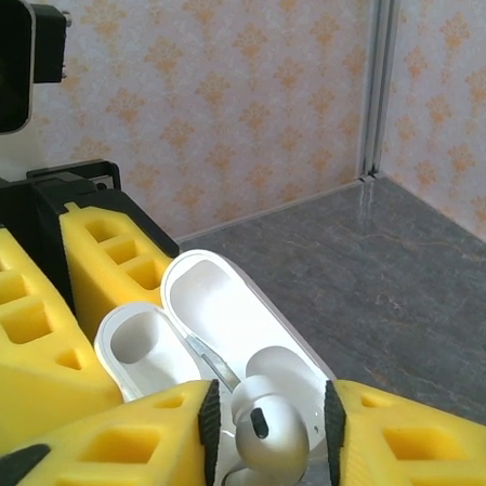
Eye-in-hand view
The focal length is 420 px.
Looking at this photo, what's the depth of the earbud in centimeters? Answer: Around 8.7 centimetres.
